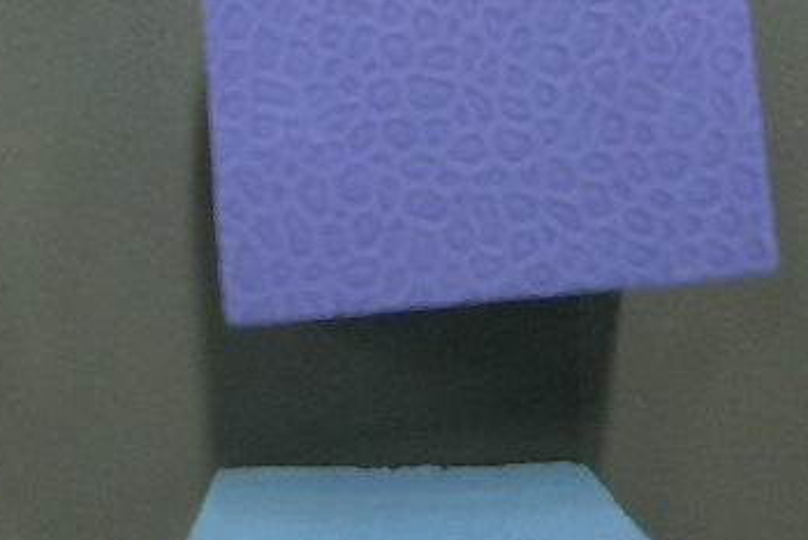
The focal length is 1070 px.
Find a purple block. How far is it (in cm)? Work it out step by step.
Location: (482, 89)
Endpoints: (207, 55), (746, 5)
Size in pixels = √((746 - 207)² + (55 - 5)²) = 541 px
Real size ≈ 6.0 cm
Depth = focal length · real size / size in pixels = 1070 · 6.0 / 541 = 11.9 cm
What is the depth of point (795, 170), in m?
0.180
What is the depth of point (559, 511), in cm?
14.6
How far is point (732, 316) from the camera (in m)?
0.178
